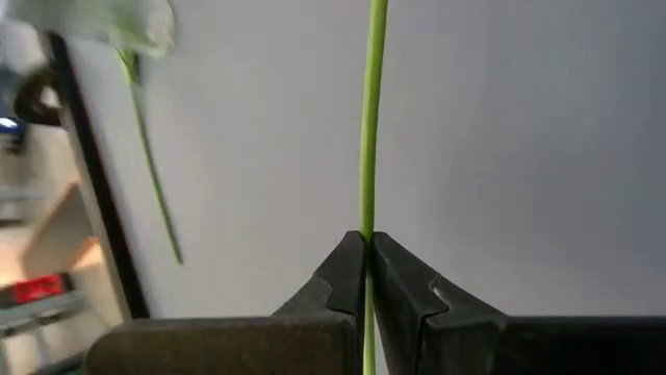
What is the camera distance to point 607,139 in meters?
0.142

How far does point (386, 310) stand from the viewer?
3.22 inches

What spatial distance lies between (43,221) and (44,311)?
835 mm

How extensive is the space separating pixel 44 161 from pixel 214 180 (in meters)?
3.074

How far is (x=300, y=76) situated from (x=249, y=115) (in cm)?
5.4

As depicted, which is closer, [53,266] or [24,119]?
[24,119]

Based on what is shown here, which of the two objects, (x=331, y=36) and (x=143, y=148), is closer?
(x=331, y=36)

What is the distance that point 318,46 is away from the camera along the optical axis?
21.5 centimetres

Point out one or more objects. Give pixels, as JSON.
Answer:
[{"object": "thin green stem", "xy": [370, 124]}]

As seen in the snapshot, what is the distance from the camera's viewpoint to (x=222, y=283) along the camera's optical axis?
0.950 feet

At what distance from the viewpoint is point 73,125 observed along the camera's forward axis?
387mm

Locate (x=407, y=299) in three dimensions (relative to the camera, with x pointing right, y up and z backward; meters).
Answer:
(0.014, -0.021, -0.066)

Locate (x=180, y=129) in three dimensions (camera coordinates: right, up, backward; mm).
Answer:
(-140, 55, -301)

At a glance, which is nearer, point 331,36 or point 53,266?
point 331,36

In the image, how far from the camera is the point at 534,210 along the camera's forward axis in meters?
0.159

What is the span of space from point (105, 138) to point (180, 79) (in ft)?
0.502

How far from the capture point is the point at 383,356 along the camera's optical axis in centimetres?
21.3

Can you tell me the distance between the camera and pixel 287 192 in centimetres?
24.1
